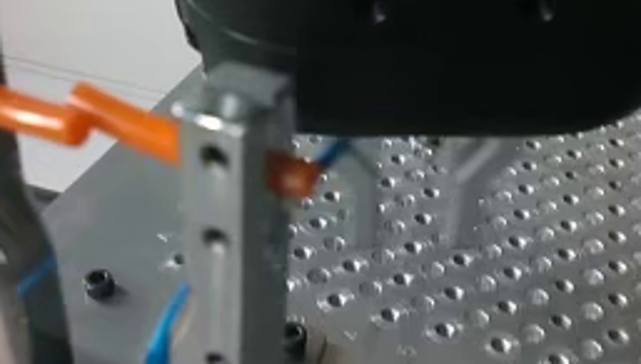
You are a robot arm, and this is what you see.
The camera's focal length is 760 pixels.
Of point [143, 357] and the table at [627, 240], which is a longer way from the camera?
table at [627, 240]
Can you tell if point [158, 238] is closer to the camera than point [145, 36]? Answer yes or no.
yes
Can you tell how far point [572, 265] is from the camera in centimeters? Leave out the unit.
29.9
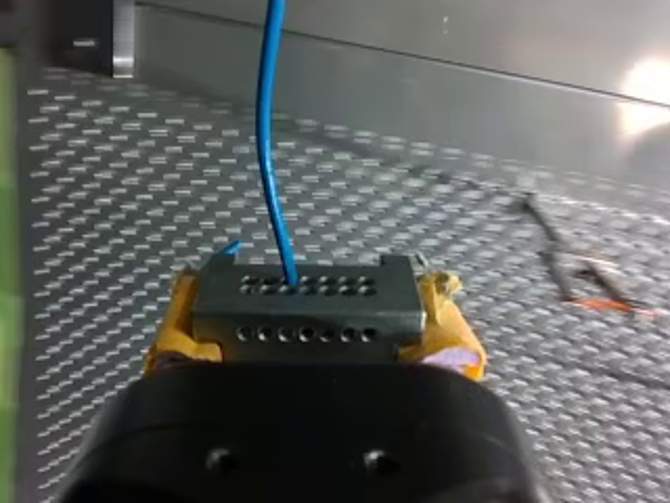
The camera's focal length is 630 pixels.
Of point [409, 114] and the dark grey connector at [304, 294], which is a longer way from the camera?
point [409, 114]
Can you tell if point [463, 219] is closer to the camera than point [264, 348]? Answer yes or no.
no
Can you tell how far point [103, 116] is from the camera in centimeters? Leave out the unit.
44.3
